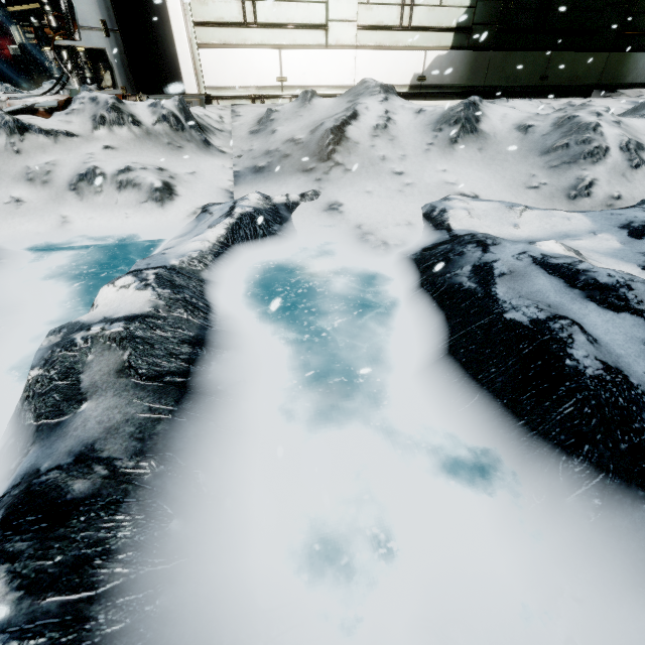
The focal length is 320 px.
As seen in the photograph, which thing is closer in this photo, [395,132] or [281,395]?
[281,395]

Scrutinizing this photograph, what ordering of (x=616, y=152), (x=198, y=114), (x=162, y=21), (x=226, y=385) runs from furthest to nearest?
(x=162, y=21)
(x=198, y=114)
(x=616, y=152)
(x=226, y=385)

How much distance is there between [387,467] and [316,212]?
10.7 feet

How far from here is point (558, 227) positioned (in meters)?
3.60

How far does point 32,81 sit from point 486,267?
20304 millimetres

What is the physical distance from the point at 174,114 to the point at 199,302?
4.51m

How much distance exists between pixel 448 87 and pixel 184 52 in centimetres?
657

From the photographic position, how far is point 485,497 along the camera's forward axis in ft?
5.13

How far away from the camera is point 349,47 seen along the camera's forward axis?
7648 millimetres

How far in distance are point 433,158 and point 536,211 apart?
1.83m

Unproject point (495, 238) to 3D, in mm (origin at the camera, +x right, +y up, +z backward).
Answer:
(1491, 726, -2781)

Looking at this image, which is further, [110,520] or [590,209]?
[590,209]

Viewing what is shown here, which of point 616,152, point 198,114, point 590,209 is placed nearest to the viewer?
point 590,209

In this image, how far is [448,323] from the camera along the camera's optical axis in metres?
2.28

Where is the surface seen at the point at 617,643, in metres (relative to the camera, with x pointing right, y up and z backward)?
(1.06, -1.16, -1.17)

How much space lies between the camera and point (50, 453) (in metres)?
1.47

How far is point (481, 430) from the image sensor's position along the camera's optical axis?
172cm

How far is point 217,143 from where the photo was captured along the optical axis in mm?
5824

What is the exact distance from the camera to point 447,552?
1.43 meters

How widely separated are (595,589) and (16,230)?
568 centimetres

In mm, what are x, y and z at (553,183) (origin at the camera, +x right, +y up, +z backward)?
(3222, 1930, -4492)

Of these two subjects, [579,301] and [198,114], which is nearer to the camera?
[579,301]

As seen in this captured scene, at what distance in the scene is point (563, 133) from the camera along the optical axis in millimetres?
4957
